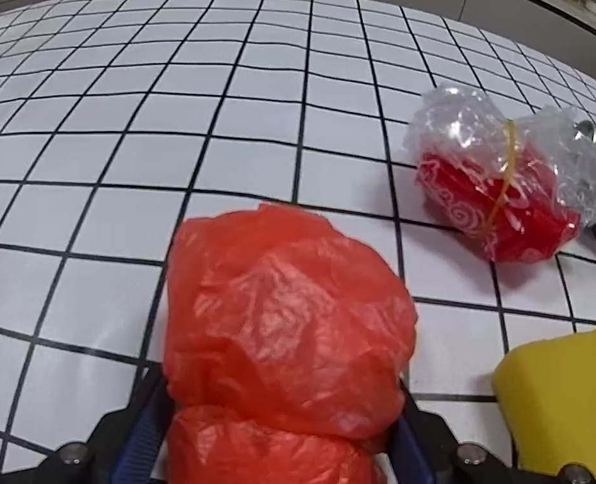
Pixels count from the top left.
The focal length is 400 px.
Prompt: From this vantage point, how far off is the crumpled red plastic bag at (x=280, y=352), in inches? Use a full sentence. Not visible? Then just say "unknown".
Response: The crumpled red plastic bag at (x=280, y=352) has a depth from the camera of 3.1 inches.

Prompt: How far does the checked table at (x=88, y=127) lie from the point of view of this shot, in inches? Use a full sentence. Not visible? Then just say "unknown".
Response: Looking through the camera, the checked table at (x=88, y=127) is about 7.3 inches away.

